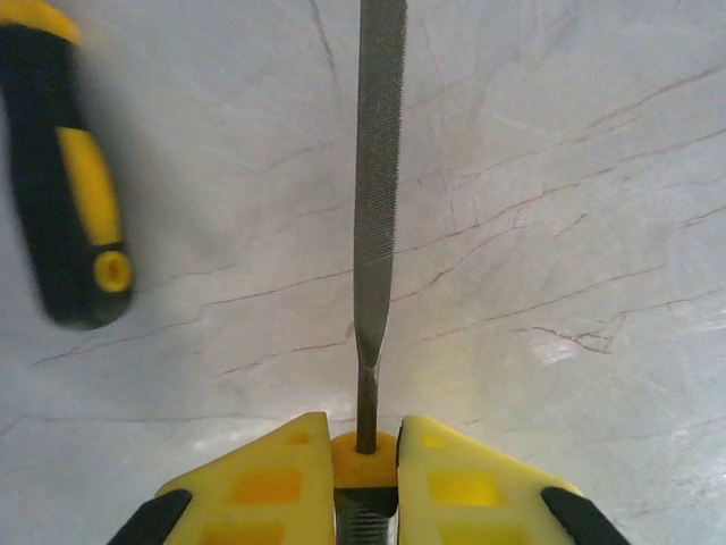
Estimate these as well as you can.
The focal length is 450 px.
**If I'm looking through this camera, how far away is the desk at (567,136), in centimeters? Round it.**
around 9 cm

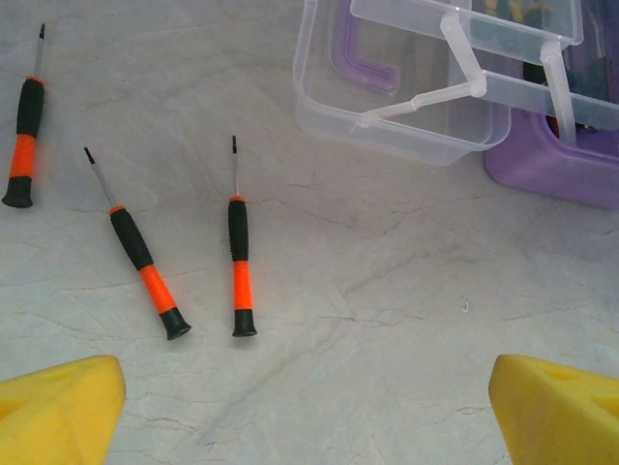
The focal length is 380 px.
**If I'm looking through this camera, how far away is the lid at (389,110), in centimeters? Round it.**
around 25 cm

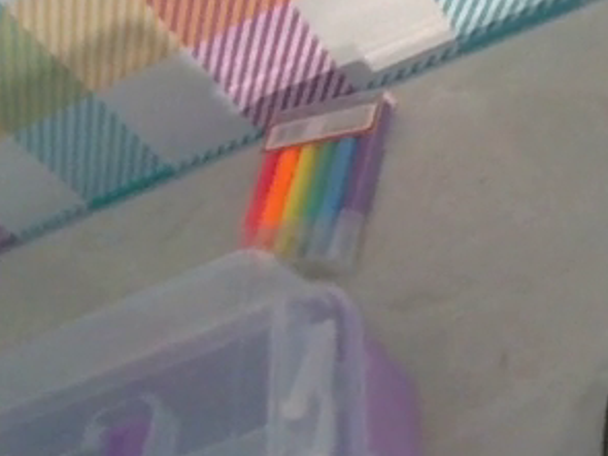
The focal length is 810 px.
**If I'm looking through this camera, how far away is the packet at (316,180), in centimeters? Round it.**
around 53 cm

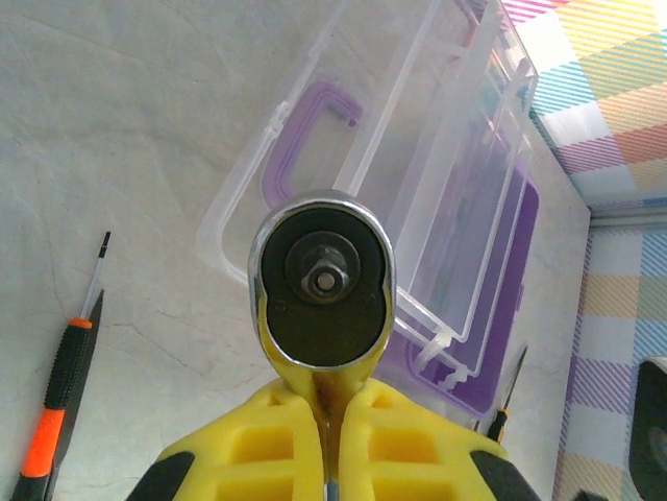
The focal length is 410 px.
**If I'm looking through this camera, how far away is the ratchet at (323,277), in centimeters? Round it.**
around 8 cm

